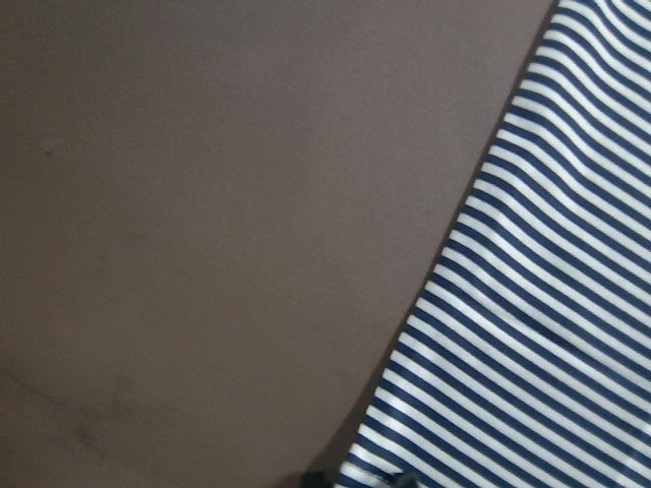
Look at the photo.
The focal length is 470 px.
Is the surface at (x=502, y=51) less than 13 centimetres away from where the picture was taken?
nope
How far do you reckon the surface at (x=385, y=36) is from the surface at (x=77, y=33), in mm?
105 millimetres
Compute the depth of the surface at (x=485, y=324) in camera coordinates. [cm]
15.4 centimetres
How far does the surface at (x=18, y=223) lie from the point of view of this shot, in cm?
15.8 centimetres
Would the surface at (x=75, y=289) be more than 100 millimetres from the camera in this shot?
yep
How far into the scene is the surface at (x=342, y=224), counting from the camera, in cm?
15.8 centimetres
